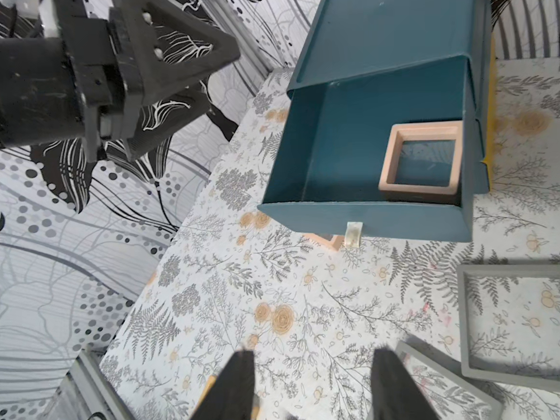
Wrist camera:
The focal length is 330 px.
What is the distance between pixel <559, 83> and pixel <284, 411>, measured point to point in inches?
21.7

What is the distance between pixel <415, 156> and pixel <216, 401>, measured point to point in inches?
11.2

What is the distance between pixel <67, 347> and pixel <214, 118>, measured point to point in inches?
21.6

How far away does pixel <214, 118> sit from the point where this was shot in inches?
32.3

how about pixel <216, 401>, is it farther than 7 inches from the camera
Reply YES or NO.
NO.

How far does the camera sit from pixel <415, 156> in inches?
12.0

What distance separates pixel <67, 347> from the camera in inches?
28.9

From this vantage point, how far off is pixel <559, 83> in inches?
15.7

